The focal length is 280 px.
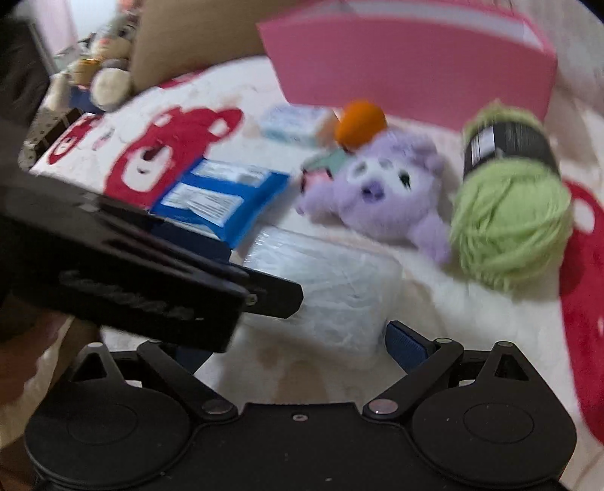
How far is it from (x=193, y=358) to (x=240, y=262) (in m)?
0.103

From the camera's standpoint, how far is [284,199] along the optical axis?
0.737 ft

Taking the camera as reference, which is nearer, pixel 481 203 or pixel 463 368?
pixel 463 368

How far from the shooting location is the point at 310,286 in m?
0.149

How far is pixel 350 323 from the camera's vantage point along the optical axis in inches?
5.41

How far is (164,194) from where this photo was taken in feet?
0.829

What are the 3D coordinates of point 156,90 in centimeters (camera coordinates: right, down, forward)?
(-34.3, -41.0, 52.1)

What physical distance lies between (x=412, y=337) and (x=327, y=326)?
0.155 feet

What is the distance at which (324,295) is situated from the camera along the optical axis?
0.475 feet

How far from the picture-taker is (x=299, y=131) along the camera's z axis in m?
0.246

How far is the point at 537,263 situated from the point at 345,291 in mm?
104

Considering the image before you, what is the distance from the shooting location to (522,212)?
3.97 inches

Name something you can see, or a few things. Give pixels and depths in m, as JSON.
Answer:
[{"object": "orange egg", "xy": [361, 121], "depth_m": 0.216}, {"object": "pink box", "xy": [412, 68], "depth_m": 0.185}, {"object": "purple plush", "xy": [381, 193], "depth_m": 0.163}, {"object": "blue wipes pack", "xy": [223, 196], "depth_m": 0.218}, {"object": "brown pillow", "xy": [189, 42], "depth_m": 0.425}]

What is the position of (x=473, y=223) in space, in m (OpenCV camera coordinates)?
(0.086, -0.019, 0.121)

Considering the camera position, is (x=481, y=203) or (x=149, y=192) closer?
(x=481, y=203)

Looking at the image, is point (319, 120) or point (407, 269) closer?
point (407, 269)

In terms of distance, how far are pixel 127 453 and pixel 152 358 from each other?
0.041 metres

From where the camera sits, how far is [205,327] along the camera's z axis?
8.1 centimetres
